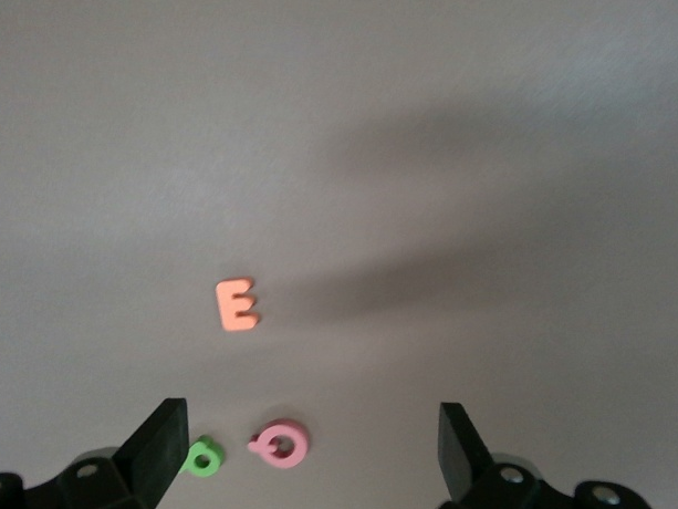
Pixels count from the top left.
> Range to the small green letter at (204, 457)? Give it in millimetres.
~293 millimetres
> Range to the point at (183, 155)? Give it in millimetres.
~251 millimetres
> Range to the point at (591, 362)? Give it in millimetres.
~267 millimetres
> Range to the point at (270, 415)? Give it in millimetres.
~284 millimetres
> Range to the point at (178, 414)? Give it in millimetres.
~142 millimetres
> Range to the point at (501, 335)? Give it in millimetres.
~266 millimetres
